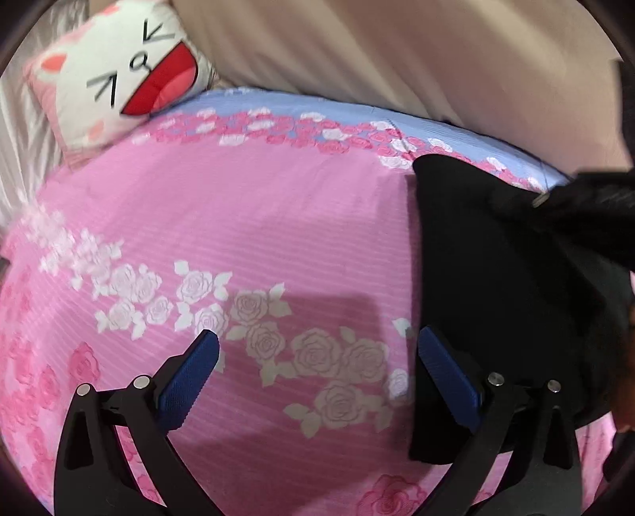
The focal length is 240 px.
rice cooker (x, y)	Not visible.
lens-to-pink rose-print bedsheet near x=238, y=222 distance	17.6 cm.
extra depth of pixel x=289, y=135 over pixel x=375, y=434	18.6 cm.
